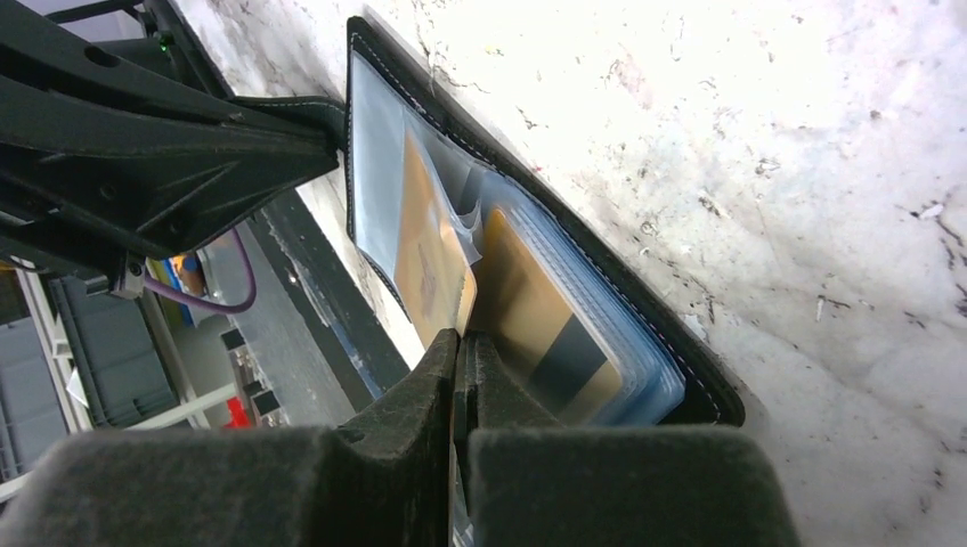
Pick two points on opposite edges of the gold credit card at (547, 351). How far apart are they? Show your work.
Physical size ~ 5.1 cm
Edges: (481, 259), (593, 415)
Size in pixels = sqrt((593 - 481)**2 + (415 - 259)**2) = 192 px
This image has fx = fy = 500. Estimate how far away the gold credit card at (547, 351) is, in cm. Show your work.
Depth = focal length * physical size / size in pixels = 500 * 5.1 / 192 = 13.3 cm
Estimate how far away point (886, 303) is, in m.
0.074
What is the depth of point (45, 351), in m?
1.770
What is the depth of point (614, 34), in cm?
9.4
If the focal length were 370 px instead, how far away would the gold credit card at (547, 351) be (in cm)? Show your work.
Depth = focal length * physical size / size in pixels = 370 * 5.1 / 192 = 9.8 cm
